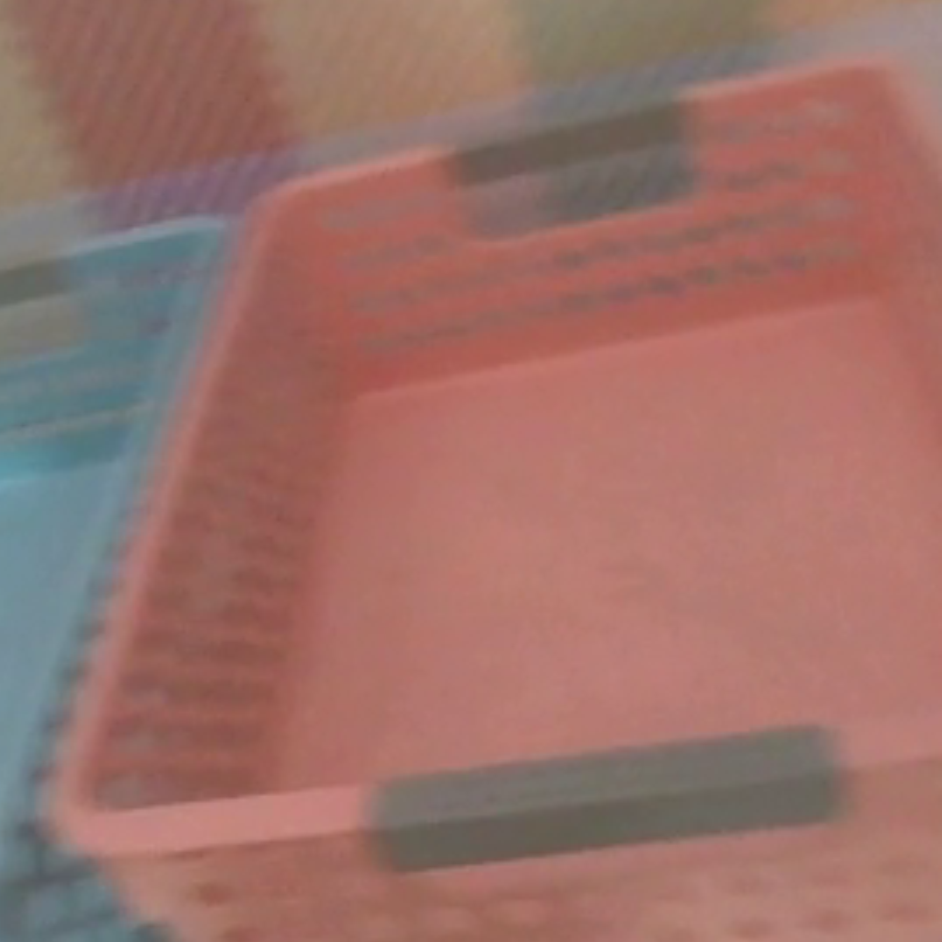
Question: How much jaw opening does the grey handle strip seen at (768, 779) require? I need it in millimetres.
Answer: My estimate is 15 millimetres.

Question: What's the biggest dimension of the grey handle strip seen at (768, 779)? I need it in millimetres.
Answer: 79 millimetres or so.

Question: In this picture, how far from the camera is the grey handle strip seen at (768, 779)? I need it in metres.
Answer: Estimated at 0.224 metres.

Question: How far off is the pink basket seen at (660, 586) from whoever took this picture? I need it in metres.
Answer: It's about 0.387 metres away.

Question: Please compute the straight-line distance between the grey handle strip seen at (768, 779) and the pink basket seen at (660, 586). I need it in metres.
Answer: I get 0.168 metres.

